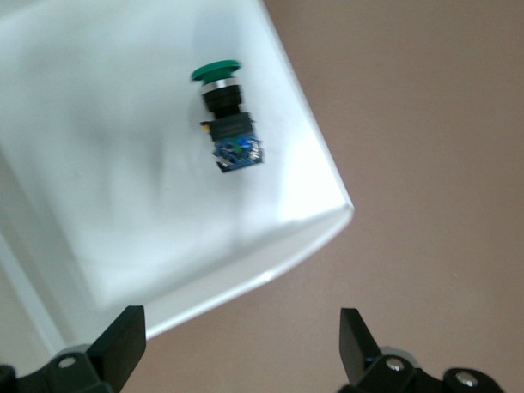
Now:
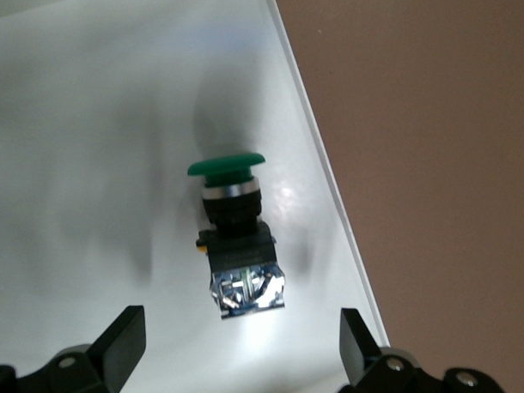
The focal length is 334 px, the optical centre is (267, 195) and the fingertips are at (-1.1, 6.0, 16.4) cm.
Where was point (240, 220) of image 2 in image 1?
[227, 104]
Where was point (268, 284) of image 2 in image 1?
[250, 148]
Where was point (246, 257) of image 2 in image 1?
[233, 128]
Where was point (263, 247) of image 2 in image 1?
[244, 121]
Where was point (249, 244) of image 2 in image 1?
[234, 120]
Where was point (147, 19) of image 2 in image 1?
out of view
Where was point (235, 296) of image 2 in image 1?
[230, 158]
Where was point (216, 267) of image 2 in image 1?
[215, 137]
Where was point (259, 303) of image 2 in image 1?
[246, 161]
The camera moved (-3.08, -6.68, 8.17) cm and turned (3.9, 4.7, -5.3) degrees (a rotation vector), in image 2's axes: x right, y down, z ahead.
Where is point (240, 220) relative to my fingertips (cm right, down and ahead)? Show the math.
In image 1: (227, 104)
Lens distortion: small
Corrected for the turn = (227, 104) rotated by (-3.9, -4.7, 5.3) degrees = (207, 123)
Shift in y = 123 − 220 = -97 px
Pixels from centre = 123 − 195 = -72 px
Depth = (focal length × move down − pixels from centre × move ahead) ÷ shift = (334 × (-6.68) − (-72) × 8.17) ÷ (-97) = (-2231.12 − (-588.24)) ÷ (-97) = -1642.88 ÷ (-97) = 16.9 cm
Right of the camera = (x − centre x) × depth ÷ focal length = (240 − 267) × 16.9 ÷ 334 = -1.4 cm
Down from the camera = (y − centre y) × depth ÷ focal length = (220 − 195) × 16.9 ÷ 334 = 1.3 cm
From the fingertips = (right, down, depth) − fingertips = (-1.4, 1.3, 16.9) − (-1.1, 6.0, 16.4) = (-0.3, -4.7, 0.5) cm
Between the fingers? no
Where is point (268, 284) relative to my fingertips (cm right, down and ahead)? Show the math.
In image 1: (250, 148)
Lens distortion: small
Corrected for the turn = (250, 148) rotated by (-3.9, -4.7, 5.3) degrees = (226, 168)
Shift in y = 168 − 284 = -116 px
Pixels from centre = 168 − 195 = -27 px
Depth = (focal length × move down − pixels from centre × move ahead) ÷ shift = (334 × (-6.68) − (-27) × 8.17) ÷ (-116) = (-2231.12 − (-220.59)) ÷ (-116) = -2010.53 ÷ (-116) = 17.3 cm
Right of the camera = (x − centre x) × depth ÷ focal length = (268 − 267) × 17.3 ÷ 334 = 0.1 cm
Down from the camera = (y − centre y) × depth ÷ focal length = (284 − 195) × 17.3 ÷ 334 = 4.6 cm
From the fingertips = (right, down, depth) − fingertips = (0.1, 4.6, 17.3) − (-1.1, 6.0, 16.4) = (1.2, -1.4, 0.9) cm
Between the fingers? maybe
